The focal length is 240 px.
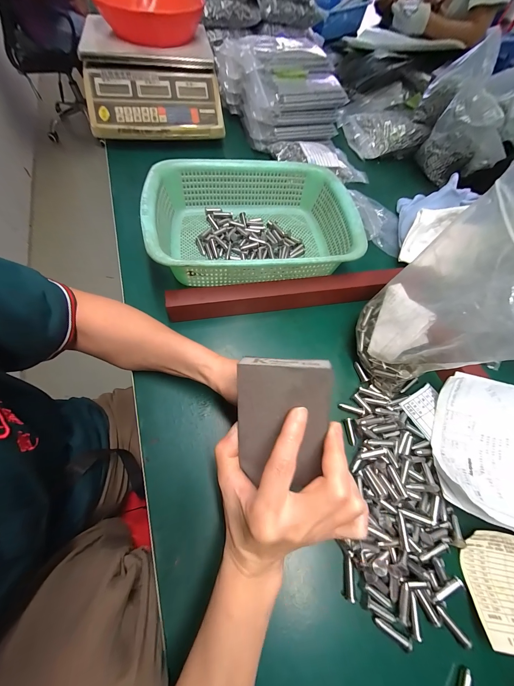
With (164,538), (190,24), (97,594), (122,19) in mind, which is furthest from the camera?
(190,24)

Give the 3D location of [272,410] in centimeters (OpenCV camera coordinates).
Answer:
(1.1, 5.1, 18.3)

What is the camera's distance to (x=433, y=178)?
53.9cm

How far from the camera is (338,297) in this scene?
1.209 ft

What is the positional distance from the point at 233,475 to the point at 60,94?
247.0cm

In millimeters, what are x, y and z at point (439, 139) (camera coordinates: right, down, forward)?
(375, -420, 506)

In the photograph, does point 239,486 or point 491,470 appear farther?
point 491,470

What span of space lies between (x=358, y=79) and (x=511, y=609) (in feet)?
3.404

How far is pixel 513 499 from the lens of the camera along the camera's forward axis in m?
0.242

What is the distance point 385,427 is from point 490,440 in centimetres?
10.9

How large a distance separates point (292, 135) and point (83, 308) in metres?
0.563

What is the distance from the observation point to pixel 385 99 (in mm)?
595

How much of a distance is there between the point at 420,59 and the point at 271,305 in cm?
74.4

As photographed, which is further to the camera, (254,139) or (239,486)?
(254,139)

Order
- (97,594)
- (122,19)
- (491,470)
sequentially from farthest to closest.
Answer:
1. (122,19)
2. (491,470)
3. (97,594)

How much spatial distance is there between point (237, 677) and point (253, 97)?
0.785 m

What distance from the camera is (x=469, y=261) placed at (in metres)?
0.212

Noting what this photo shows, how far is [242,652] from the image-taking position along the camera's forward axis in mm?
166

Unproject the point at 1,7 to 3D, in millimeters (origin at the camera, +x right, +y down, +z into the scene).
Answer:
(-1073, -1406, 1024)

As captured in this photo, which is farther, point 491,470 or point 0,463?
point 491,470

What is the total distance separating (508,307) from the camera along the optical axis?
17.3cm

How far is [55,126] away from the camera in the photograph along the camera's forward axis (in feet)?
5.002

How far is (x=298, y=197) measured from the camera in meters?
0.443
